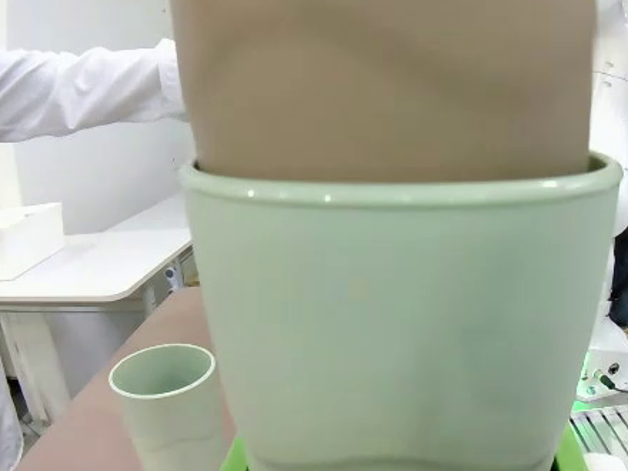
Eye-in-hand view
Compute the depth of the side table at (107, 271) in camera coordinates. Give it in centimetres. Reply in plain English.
The distance from the camera to the side table at (107, 271) is 126.1 centimetres.
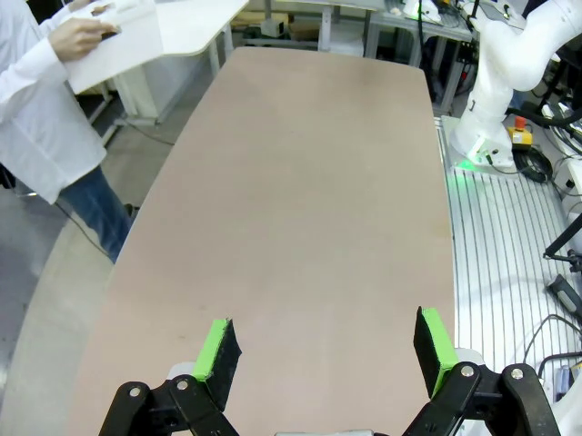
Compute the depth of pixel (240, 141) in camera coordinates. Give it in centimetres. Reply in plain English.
The distance from the camera to pixel (240, 141) is 70.9 centimetres.
